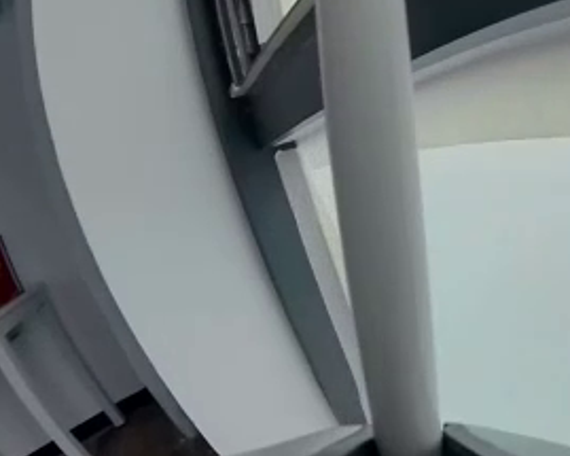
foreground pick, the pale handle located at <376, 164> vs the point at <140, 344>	The pale handle located at <376, 164>.
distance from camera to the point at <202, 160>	55.8 cm.
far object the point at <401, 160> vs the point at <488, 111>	The point at <488, 111>.
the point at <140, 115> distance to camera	52.5 cm.
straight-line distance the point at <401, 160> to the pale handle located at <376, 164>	0.6 cm.
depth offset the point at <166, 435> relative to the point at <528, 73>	120.1 cm.
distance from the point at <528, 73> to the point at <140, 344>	61.8 cm.
